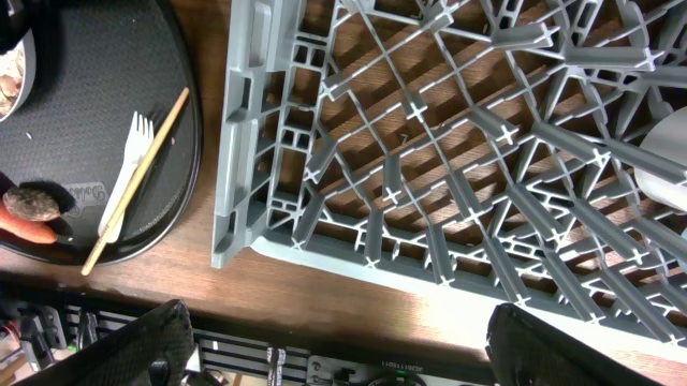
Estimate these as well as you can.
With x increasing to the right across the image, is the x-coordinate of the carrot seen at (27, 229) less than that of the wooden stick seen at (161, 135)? yes
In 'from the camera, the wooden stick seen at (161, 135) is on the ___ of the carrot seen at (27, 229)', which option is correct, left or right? right
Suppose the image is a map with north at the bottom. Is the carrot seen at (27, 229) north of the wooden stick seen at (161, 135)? yes
